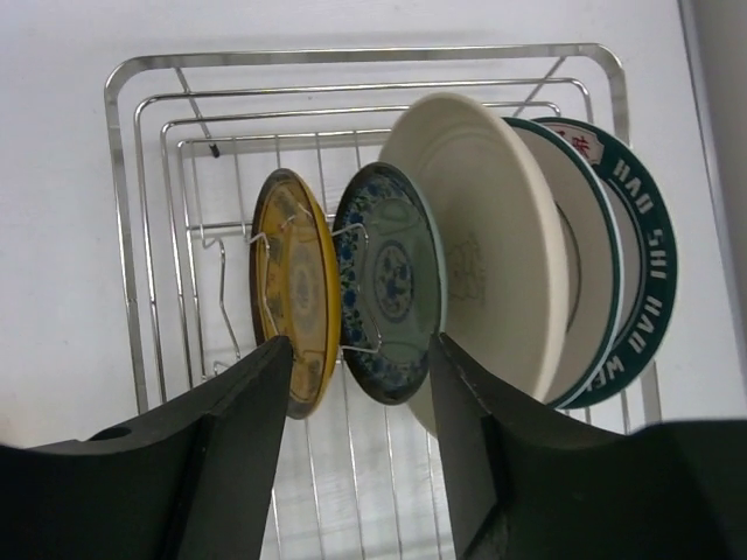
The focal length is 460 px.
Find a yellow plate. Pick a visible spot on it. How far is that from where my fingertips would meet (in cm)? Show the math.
Where the fingertips would meet: at (359, 343), depth ~ 14.9 cm
Yellow plate: at (294, 285), depth ~ 27.5 cm
Ahead = object depth - fingertip depth = 27.5 - 14.9 = 12.6 cm
Right of the fingertips ~ -4.3 cm
Down from the fingertips ~ -1.8 cm
Total distance = sqrt(ahead**2 + right**2 + down**2) = sqrt(12.6**2 + (-4.3)**2 + (-1.8)**2) = 13.4 cm
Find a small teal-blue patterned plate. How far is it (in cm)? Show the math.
Location: (388, 242)
Opposite edges: (383, 164), (400, 402)
Size in the image = sqrt((400 - 383)**2 + (402 - 164)**2) = 239 px
Actual size ~ 14.0 cm
Depth = focal length * actual size / size in the image = 460 * 14.0 / 239 = 26.9 cm
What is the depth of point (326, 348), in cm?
23.8
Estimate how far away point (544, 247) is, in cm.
17.8
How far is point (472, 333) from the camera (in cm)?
25.9
